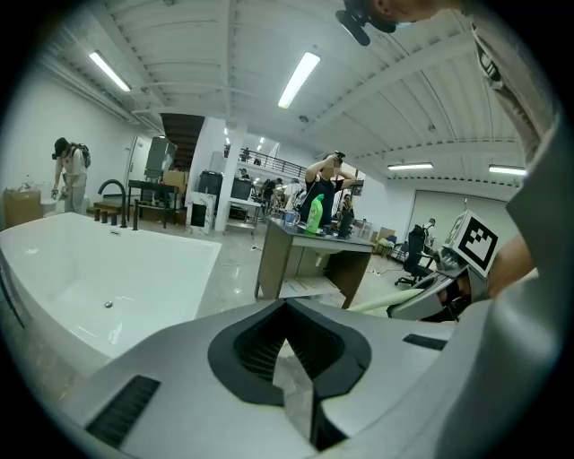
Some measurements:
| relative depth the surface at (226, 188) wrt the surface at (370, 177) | -1.42 metres |
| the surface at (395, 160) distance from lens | 2.92 metres |
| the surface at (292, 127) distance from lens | 2.98 metres |
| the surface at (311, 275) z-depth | 1.39 metres |
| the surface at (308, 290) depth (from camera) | 1.12 metres |
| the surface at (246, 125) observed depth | 2.60 metres |
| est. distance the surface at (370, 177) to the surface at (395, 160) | 1.26 metres |
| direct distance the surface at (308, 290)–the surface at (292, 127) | 3.65 metres |
